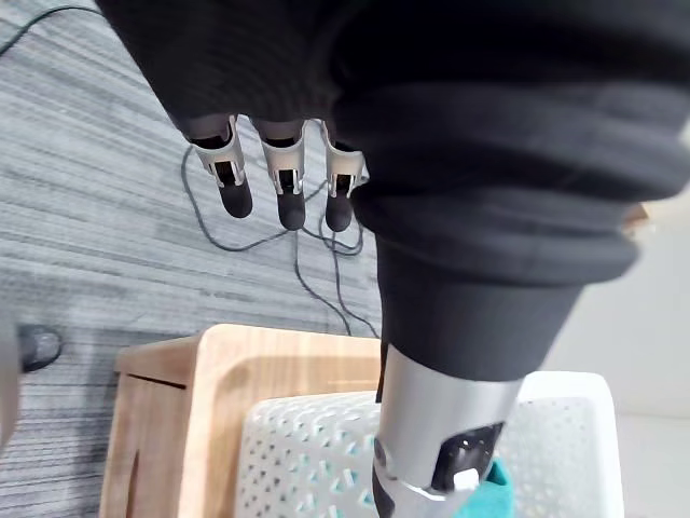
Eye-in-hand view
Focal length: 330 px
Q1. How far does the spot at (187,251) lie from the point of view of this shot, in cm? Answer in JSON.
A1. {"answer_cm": 59.2}

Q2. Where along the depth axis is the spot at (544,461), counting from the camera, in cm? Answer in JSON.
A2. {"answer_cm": 24.9}

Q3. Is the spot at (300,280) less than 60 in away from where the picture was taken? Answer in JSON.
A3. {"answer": true}

